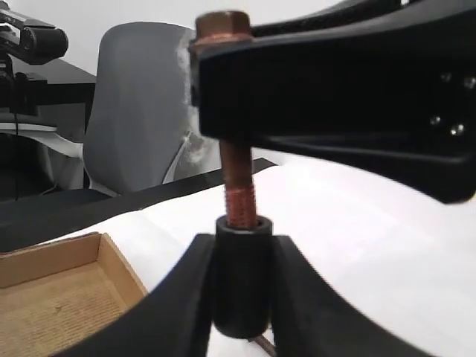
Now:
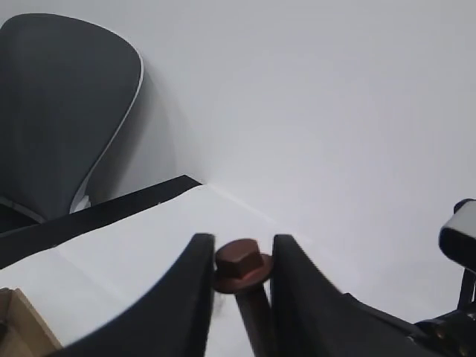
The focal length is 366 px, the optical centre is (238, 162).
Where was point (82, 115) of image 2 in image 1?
[167, 107]
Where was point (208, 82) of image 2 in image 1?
hidden
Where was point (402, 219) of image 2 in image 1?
out of view
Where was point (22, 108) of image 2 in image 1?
[120, 107]
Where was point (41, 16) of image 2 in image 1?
[133, 25]
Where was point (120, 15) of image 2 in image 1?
[198, 12]
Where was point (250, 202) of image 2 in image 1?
[327, 180]
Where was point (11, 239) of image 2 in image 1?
[105, 202]
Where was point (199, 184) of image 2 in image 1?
[275, 164]
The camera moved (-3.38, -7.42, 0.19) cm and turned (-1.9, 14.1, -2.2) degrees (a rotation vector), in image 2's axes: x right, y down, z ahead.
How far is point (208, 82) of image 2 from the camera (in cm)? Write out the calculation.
In image 1: hidden, so can't triangulate
Depth by eye ≈ 81.0 cm
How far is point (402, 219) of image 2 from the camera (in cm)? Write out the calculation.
In image 1: out of view, so can't triangulate
Depth by eye ≈ 65.8 cm
